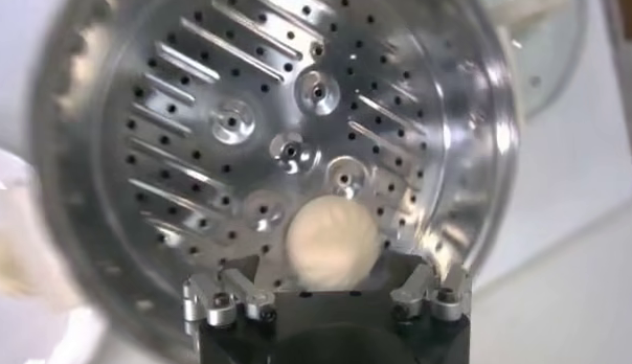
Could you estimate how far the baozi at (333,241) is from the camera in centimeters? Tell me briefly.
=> About 24.3 centimeters.
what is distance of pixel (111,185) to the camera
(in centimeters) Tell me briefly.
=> Roughly 24.5 centimeters.
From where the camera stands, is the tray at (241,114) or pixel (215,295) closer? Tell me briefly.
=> Pixel (215,295) is closer.
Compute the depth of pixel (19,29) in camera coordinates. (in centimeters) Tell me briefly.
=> It's roughly 34.6 centimeters from the lens.
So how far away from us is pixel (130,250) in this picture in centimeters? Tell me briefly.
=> 24.9 centimeters.
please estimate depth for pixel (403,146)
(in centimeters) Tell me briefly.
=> 29.8 centimeters.
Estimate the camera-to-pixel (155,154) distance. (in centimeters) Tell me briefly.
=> The depth is 25.4 centimeters.
